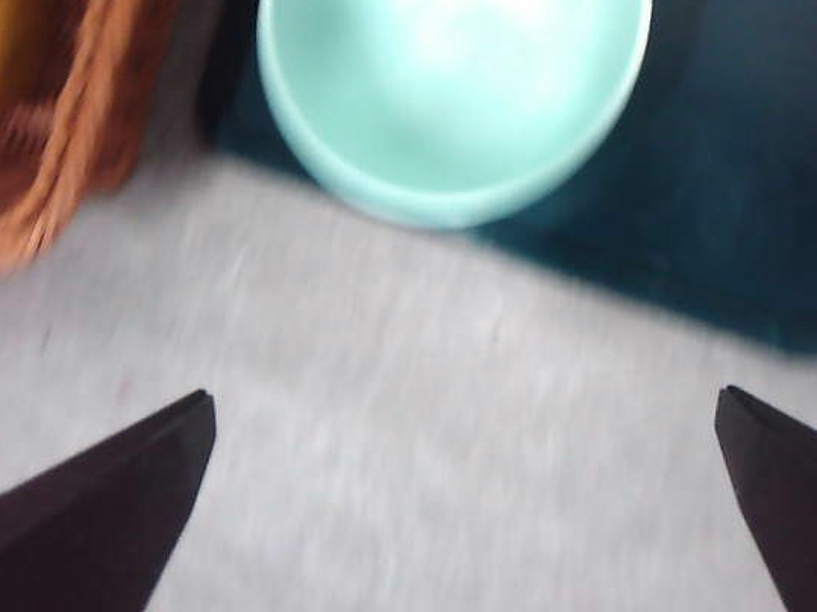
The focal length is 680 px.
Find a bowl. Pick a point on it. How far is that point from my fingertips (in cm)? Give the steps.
Where the fingertips would meet: at (470, 410), depth ≈ 12.3 cm
Bowl: at (453, 44), depth ≈ 25.4 cm
Ahead = object depth - fingertip depth = 25.4 - 12.3 = 13.1 cm
Right of the fingertips ≈ -0.5 cm
Down from the fingertips ≈ -10.5 cm
Straight-line distance = √(ahead² + right² + down²) = √(13.1² + (-0.5)² + (-10.5)²) = 16.8 cm
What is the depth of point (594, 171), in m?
0.249
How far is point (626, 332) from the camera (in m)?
0.247
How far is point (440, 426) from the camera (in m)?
0.260
